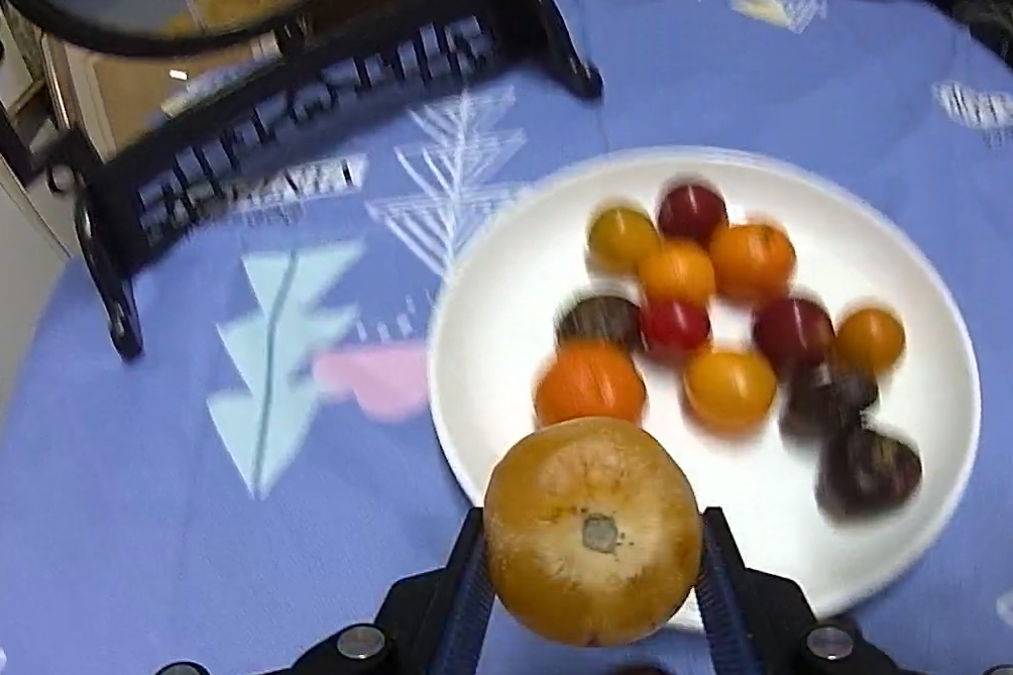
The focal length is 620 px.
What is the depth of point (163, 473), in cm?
27.5
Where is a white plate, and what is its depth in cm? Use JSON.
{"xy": [520, 275], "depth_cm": 31.0}
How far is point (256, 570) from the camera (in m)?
0.25
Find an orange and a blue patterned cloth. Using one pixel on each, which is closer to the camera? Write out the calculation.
Orange: pixel (592, 527), depth ≈ 10.1 cm
Blue patterned cloth: pixel (223, 499), depth ≈ 26.8 cm
Comparison: 10.1 < 26.8
Answer: orange
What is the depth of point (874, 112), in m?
0.41
